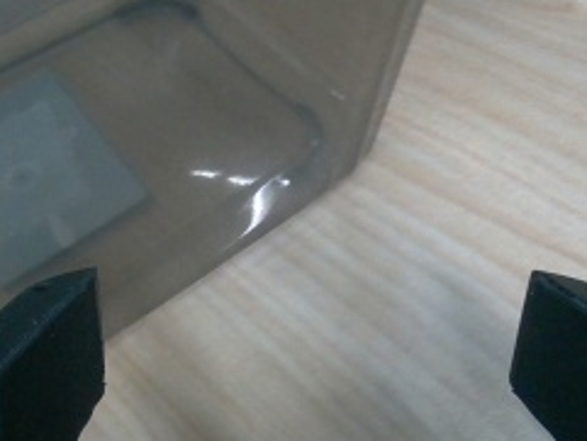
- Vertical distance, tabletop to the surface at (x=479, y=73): 0.0 centimeters
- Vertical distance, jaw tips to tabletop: 2.4 centimeters
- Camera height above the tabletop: 12.6 centimeters
